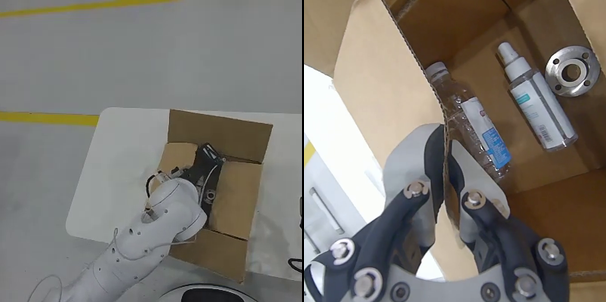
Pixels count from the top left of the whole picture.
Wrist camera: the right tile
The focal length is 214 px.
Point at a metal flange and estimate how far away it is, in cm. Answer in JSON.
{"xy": [572, 71], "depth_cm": 23.9}
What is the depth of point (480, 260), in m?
0.087
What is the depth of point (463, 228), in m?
0.093
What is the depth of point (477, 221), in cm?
8.4
